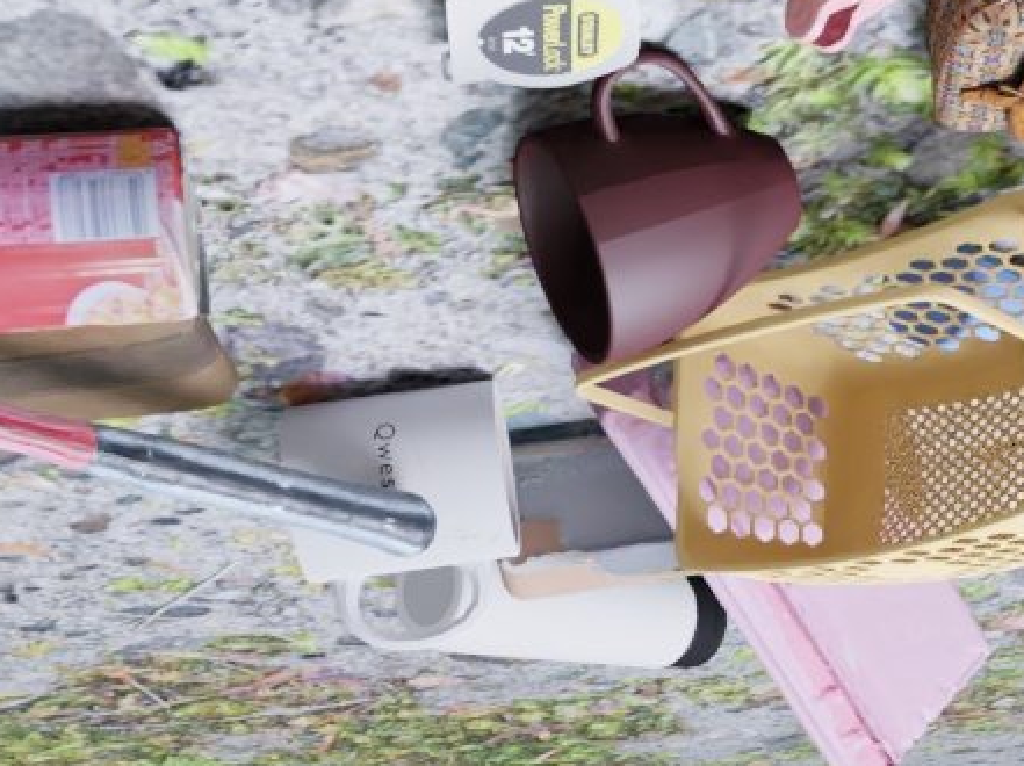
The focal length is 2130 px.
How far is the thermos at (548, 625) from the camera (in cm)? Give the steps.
Opposite edges: (371, 614), (726, 635)
Real span across the line of sight ~ 21.3 cm
Span in the image = sqrt((726 - 371)**2 + (635 - 614)**2) = 356 px
Distance from the camera = focal length * real span / span in the image = 2130 * 21.3 / 356 = 127.4 cm
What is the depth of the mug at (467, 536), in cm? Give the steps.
Opposite edges: (399, 391), (399, 651)
Real span across the line of sight ~ 12.1 cm
Span in the image = 651 - 391 = 260 px
Distance from the camera = focal length * real span / span in the image = 2130 * 12.1 / 260 = 99.1 cm
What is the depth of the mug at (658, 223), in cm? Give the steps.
Opposite edges: (556, 321), (782, 147)
Real span across the line of sight ~ 10.3 cm
Span in the image = sqrt((782 - 556)**2 + (321 - 147)**2) = 285 px
Distance from the camera = focal length * real span / span in the image = 2130 * 10.3 / 285 = 77.0 cm
